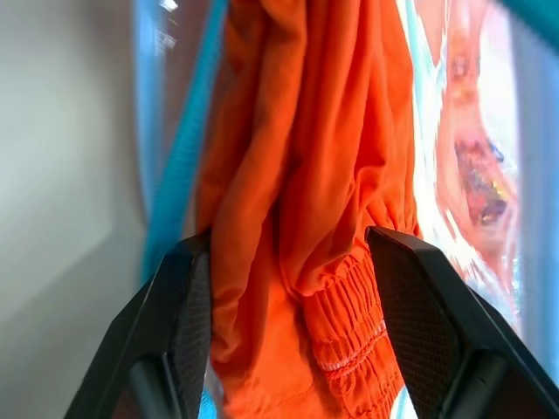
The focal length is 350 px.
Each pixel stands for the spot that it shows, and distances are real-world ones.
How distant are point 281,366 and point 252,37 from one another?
9.5cm

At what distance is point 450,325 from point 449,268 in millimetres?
14

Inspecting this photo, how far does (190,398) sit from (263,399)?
40 mm

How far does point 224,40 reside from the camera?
0.272 feet

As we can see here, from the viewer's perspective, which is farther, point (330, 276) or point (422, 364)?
point (330, 276)

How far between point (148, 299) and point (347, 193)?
0.191ft

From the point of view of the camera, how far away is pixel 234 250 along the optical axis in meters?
0.081

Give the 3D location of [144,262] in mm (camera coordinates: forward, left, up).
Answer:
(90, 34, -13)

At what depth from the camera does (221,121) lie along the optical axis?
0.276 ft

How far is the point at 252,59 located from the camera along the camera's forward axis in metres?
0.080

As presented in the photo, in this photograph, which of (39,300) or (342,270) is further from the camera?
(342,270)

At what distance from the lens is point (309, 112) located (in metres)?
0.081

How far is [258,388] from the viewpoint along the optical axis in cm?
10.1

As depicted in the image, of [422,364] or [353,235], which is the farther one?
[353,235]

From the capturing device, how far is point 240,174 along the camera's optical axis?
0.261 feet

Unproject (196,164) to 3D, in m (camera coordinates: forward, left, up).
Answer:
(0.087, 0.020, 0.012)

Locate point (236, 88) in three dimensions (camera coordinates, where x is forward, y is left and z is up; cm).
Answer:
(8.2, 0.9, 3.0)

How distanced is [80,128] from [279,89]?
0.051 metres

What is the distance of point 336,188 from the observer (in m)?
0.090

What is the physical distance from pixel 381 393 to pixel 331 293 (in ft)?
0.154

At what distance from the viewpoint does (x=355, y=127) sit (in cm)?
9.0
